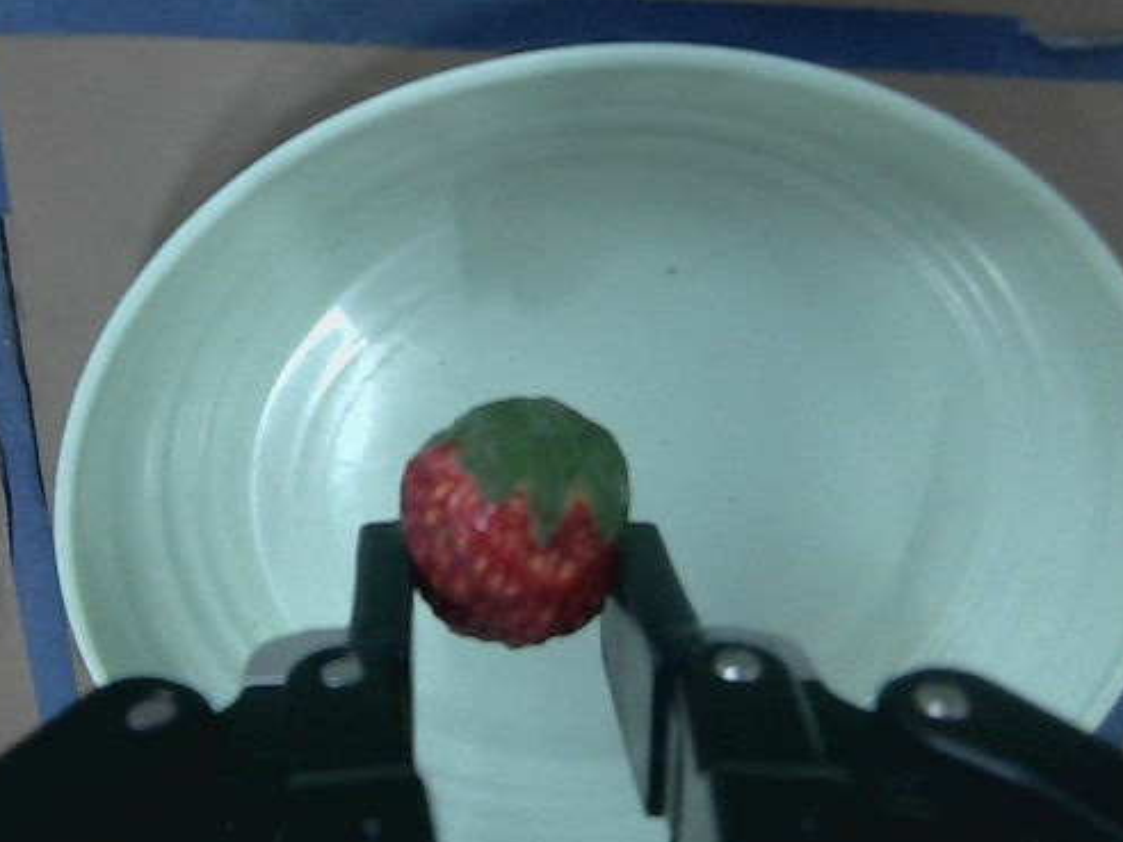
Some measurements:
**Is the small red strawberry @ (516, 494) broader than 10 millimeters? Return a boolean.**
true

**Imagine someone sliding the small red strawberry @ (516, 494) over to the plate @ (857, 350). Right or left, in the image?**
right

**With respect to the picture, does the small red strawberry @ (516, 494) head down or up to reach the plate @ (857, 350)?**
up

